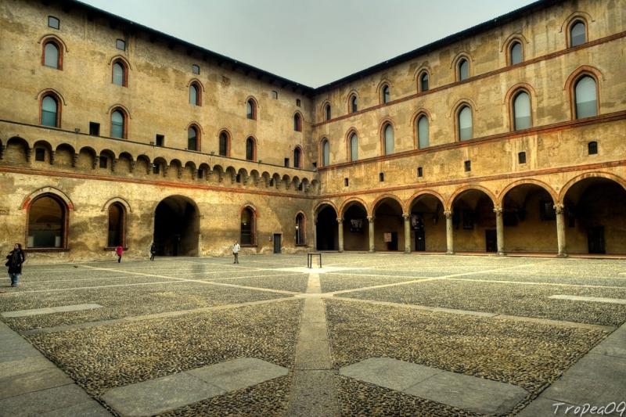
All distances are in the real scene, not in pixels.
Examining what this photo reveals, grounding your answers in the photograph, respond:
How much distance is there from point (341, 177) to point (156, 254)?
55.2 feet

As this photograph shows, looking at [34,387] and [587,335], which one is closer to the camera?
[34,387]

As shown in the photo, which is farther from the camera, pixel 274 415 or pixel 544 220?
pixel 544 220

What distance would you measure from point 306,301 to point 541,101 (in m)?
23.2

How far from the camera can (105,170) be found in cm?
2433

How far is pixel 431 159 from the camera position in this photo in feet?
95.3

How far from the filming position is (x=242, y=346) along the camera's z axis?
16.3ft

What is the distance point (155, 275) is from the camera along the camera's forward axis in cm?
1474

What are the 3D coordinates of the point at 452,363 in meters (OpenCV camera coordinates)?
(1.49, 1.65, 4.18)

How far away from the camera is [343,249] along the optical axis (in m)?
35.8

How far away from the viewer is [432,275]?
14156mm

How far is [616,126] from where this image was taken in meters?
21.5

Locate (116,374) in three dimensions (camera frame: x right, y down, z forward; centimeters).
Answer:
(-198, 168, 396)

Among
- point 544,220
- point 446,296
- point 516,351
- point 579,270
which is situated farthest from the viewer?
point 544,220

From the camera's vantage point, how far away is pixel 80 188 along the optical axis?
23188mm

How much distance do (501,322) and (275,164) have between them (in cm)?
2910

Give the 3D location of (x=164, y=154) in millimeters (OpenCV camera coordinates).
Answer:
(-10102, -3678, 26672)

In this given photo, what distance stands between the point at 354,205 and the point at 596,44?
843 inches

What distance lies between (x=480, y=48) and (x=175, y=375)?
29.5 metres

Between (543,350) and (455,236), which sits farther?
(455,236)

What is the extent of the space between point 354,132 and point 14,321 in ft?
99.9

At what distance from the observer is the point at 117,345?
506cm

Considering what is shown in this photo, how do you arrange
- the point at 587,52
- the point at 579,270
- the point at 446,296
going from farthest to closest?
the point at 587,52 > the point at 579,270 > the point at 446,296
